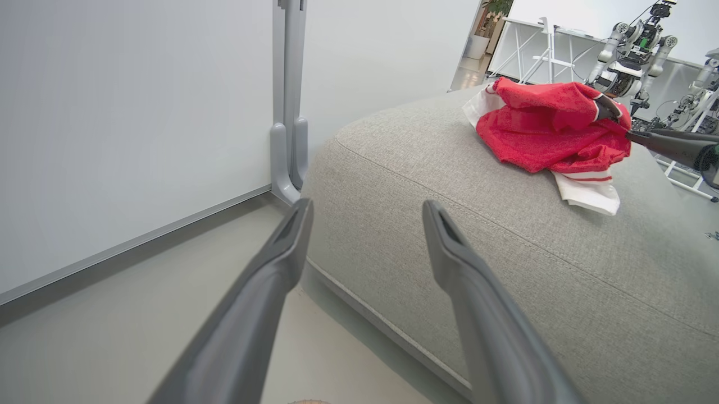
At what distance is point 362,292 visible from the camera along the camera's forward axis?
41.1 centimetres

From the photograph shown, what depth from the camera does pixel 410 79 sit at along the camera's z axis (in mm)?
1016

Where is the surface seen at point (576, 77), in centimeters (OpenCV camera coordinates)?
(232.4, -124.4, 285.7)

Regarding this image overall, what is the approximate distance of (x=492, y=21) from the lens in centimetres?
387.4

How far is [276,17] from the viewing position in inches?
20.02

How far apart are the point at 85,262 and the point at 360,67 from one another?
2.414ft

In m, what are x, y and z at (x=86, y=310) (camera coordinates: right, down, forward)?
(-0.462, 0.200, 0.432)

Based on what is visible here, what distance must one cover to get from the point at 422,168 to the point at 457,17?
104.5cm

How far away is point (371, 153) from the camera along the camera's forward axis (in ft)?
1.220

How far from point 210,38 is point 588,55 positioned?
381.3 cm

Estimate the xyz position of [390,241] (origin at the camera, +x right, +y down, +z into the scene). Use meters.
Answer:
(0.038, 0.062, 0.347)

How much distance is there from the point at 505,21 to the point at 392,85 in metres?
3.487

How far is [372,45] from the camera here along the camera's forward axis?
0.756 m

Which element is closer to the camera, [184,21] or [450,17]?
[184,21]

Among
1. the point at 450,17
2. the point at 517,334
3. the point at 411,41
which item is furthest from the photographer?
the point at 450,17

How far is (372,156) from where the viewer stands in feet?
1.212

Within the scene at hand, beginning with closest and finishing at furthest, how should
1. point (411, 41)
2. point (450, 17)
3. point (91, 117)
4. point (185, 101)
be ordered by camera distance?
point (91, 117)
point (185, 101)
point (411, 41)
point (450, 17)

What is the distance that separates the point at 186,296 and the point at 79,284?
0.193 meters

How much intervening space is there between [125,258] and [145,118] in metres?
0.305

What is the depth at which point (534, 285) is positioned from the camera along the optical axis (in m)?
0.268

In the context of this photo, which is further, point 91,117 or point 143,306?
point 143,306

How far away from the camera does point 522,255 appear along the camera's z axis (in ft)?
0.908

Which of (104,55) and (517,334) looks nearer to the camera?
(517,334)
